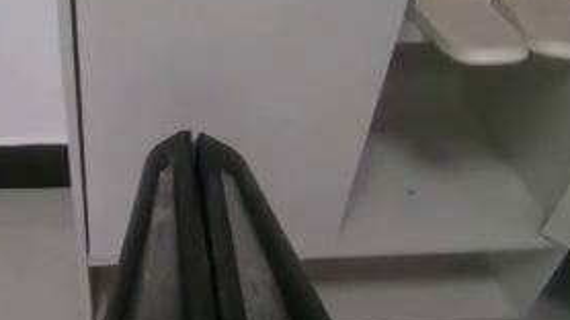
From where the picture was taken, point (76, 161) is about 54.9 cm away.
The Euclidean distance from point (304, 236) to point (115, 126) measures 24.7 cm.
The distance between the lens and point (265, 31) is 53.0 cm.
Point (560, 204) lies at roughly 76.7 cm from the camera.
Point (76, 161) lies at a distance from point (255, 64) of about 16.7 cm.
